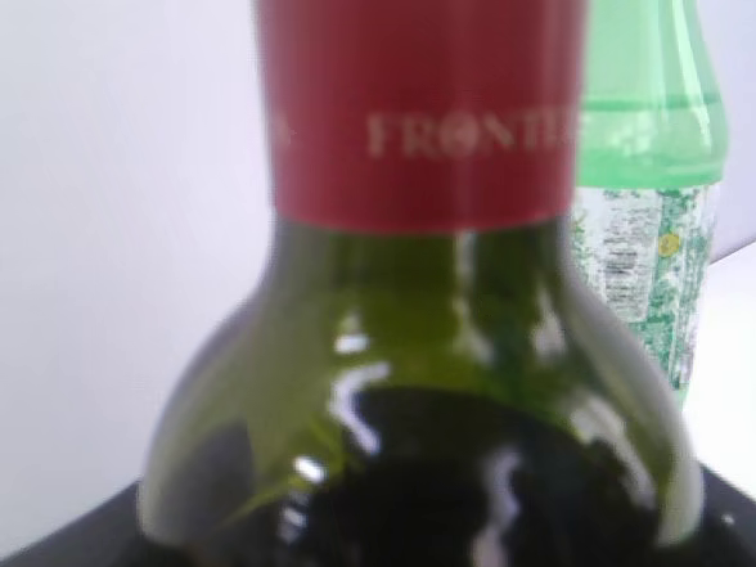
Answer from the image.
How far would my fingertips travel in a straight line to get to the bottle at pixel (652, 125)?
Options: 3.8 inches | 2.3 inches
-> 3.8 inches
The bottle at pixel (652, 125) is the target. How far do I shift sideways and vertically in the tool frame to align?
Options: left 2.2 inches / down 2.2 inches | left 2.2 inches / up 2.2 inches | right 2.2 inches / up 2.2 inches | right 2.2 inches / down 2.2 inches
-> right 2.2 inches / up 2.2 inches
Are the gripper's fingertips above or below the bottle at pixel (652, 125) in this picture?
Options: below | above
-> below
